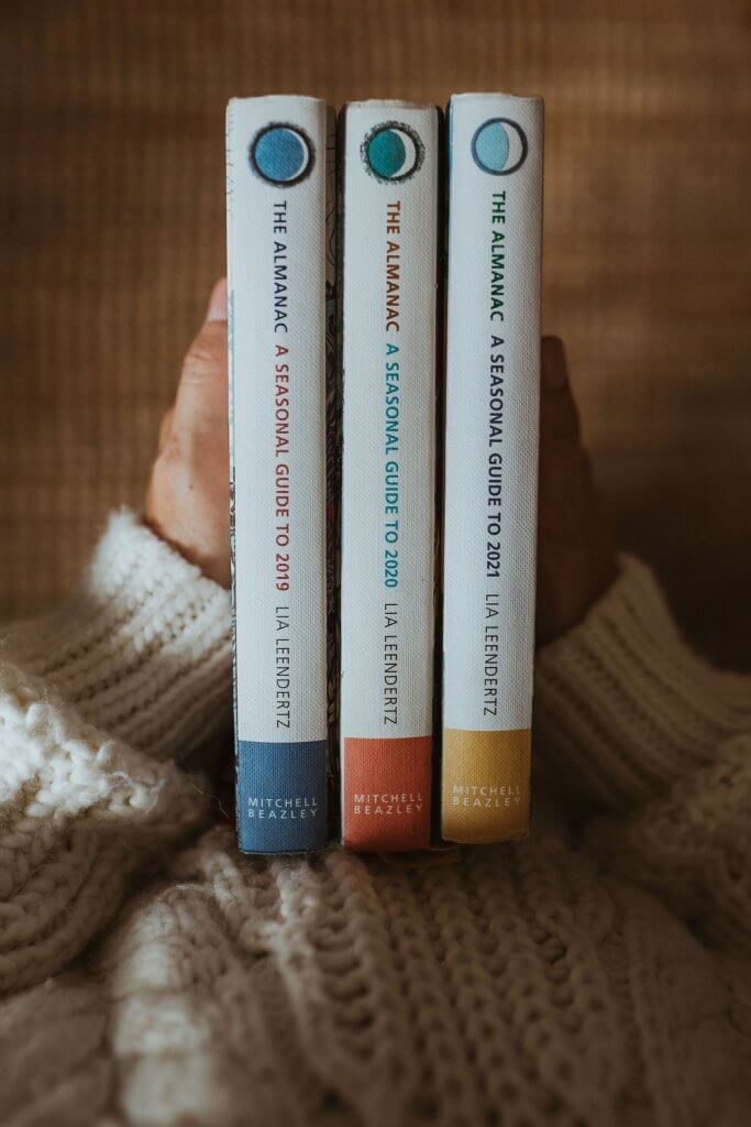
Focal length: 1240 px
Measured end to end, the hardcover book located at (277, 462) is approximately 164mm.
The z-distance from the camera to the hardcover book located at (277, 462) is 269mm.
The real-world length of the book with orange spine base located at (390, 468) comes to approximately 163mm.
